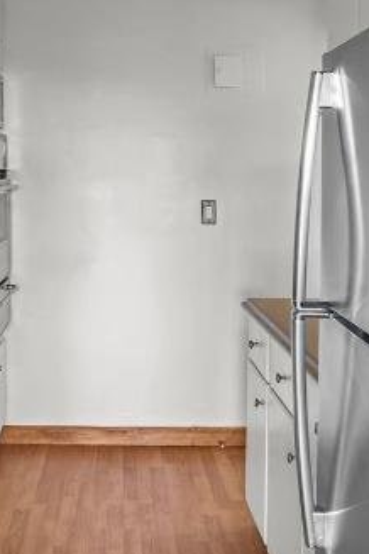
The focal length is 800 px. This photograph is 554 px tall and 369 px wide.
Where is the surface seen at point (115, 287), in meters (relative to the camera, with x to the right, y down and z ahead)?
(-0.36, 0.05, 4.17)

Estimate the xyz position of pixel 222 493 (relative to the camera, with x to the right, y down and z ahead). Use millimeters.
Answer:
(156, 935, 3678)

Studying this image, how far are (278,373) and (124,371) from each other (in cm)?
175

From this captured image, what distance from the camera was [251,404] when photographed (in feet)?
10.1

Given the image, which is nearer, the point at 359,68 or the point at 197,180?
the point at 359,68

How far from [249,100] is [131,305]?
1216mm

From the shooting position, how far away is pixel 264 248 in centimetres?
420

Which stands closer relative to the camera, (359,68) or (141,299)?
(359,68)

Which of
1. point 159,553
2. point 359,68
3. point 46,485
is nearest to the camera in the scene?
point 359,68

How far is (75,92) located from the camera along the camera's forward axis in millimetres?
4024

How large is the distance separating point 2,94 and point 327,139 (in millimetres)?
2824

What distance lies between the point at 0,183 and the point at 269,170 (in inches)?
56.3

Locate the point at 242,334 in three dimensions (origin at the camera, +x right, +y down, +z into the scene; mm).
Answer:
(289, 283, 4194)

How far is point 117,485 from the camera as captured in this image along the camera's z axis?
3721 mm

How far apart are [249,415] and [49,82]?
78.0 inches

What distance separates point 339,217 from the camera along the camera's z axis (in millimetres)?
1268

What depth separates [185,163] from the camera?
4125 mm

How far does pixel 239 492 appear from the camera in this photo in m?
3.71

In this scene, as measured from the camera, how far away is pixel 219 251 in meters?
4.18

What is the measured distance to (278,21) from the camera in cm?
406

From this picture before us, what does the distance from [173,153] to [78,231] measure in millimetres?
632

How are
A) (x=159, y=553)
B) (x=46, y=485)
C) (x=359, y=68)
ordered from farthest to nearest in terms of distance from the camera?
(x=46, y=485)
(x=159, y=553)
(x=359, y=68)

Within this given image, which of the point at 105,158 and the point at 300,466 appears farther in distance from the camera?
the point at 105,158
